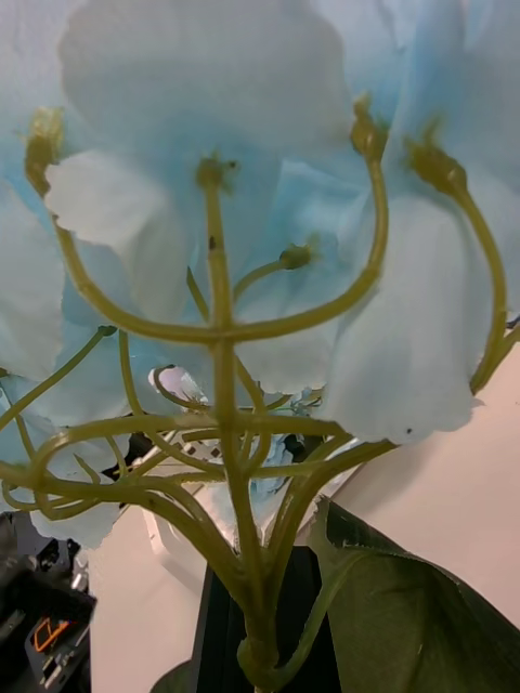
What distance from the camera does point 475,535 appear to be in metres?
0.404

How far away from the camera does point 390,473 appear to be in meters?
0.520

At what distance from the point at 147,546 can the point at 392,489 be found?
1.476ft

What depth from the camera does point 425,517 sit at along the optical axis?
45.0cm

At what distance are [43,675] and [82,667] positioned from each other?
0.155 m

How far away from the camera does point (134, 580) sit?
2.225 ft

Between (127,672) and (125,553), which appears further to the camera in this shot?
(125,553)

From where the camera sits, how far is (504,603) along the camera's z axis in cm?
35.0

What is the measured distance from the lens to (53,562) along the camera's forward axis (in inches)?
85.87

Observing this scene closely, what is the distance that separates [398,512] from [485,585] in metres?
0.117

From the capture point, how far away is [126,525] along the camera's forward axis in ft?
2.696

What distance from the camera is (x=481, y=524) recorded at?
0.407 metres

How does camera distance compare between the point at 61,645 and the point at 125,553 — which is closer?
the point at 125,553

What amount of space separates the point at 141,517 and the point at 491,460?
0.625 meters

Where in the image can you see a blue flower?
(249, 218)

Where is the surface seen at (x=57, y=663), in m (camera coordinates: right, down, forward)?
(-0.739, 1.187, 1.584)

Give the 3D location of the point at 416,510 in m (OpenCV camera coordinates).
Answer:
(0.177, 0.178, 0.462)

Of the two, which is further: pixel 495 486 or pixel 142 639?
pixel 142 639
